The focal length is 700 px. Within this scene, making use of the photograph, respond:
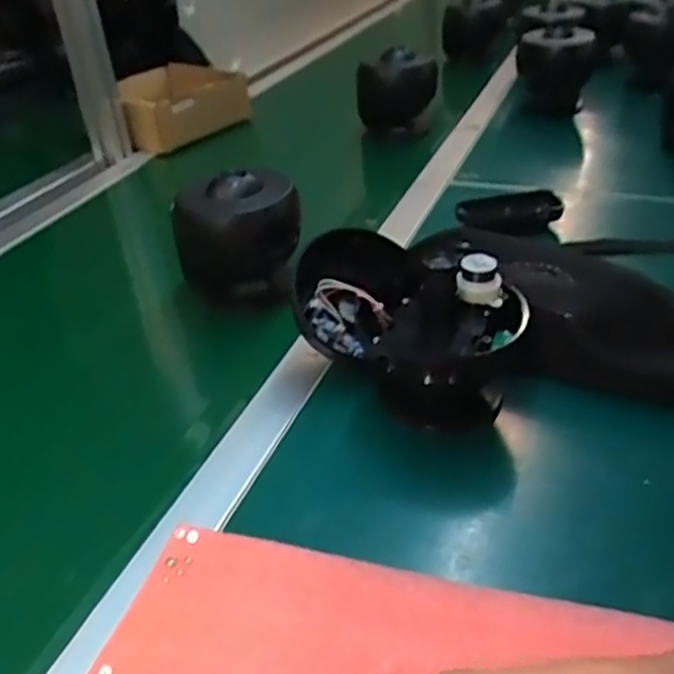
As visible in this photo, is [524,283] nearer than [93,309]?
Yes

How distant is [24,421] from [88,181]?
28.22 inches

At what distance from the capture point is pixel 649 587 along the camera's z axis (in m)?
0.379

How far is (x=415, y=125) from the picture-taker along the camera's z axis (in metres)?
1.048

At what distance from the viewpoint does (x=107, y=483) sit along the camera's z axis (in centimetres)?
153.1

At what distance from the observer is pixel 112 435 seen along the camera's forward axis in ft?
4.990

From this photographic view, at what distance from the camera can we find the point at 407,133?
1060 mm

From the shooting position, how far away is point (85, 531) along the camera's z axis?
1.522 metres

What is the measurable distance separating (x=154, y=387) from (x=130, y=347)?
10.0cm

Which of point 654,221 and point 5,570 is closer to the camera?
point 654,221

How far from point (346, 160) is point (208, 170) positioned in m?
0.235

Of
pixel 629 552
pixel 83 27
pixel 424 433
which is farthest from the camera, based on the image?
pixel 83 27

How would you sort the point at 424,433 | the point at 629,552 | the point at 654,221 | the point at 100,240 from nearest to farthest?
the point at 629,552 < the point at 424,433 < the point at 654,221 < the point at 100,240

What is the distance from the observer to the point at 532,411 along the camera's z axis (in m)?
0.530

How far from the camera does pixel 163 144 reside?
1025 millimetres

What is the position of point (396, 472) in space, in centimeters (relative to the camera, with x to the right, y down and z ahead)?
(3.9, 8.9, 45.9)

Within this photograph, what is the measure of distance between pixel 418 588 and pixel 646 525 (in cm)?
14.3

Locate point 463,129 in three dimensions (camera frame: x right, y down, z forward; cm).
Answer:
(18.8, -30.6, 103.2)

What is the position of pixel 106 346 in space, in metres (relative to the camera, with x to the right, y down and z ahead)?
(-0.484, 0.019, 1.467)

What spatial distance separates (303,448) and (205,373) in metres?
0.629

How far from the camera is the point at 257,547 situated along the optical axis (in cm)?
39.8

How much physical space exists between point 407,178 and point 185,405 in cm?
60.0

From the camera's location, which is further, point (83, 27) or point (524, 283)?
point (83, 27)
